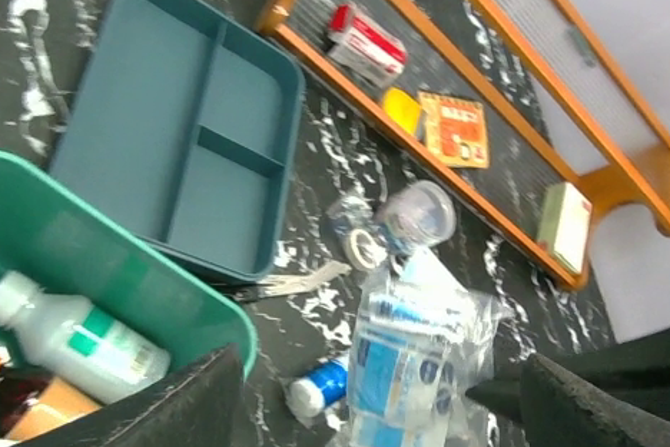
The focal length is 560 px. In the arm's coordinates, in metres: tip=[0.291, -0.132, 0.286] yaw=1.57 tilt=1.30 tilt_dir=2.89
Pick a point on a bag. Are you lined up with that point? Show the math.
Bag: pixel (415, 371)
Going straight down, the gripper lands at: (82, 426)
Gap right in the picture ≈ 0.098 m
Gap up in the picture ≈ 0.021 m
Picture right, in the arm's axes = (cos(yaw), sin(yaw)) = (cos(1.57), sin(1.57)) = (0.001, 1.000)
Picture up, in the arm's axes = (-sin(yaw), cos(yaw)) = (-1.000, 0.001)
Move = gap right × picture right + gap up × picture up = 0.098 × (0.001, 1.000) + 0.021 × (-1.000, 0.001) = (-0.021, 0.098) m
Target = tip + move = (0.291, -0.132) + (-0.021, 0.098) = (0.270, -0.034) m
Length of the move = √((-0.021)² + 0.098²) = 0.100 m
Lined up (within 0.02 m)? 0.100 ≥ 0.02, so no
